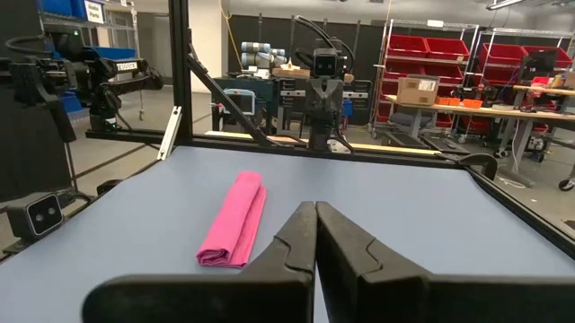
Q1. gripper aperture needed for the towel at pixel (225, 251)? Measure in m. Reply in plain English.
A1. The towel at pixel (225, 251) is roughly 0.06 metres across.

